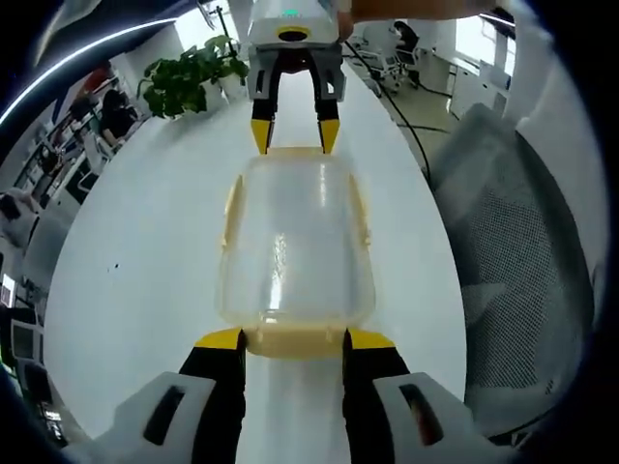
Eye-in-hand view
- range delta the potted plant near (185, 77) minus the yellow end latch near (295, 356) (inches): 11.2
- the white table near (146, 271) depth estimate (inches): 10.8
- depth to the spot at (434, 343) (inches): 6.8
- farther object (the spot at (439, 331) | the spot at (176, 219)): spot at (176, 219)
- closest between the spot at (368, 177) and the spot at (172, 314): spot at (172, 314)
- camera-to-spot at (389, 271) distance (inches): 8.9
